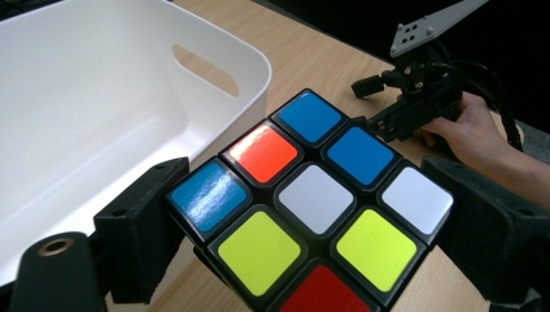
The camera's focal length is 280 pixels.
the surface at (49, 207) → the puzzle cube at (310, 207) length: 29.6 cm.
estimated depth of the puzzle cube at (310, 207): 7.3 cm.
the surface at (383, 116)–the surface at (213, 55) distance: 18.7 cm.
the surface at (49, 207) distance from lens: 26.4 cm.
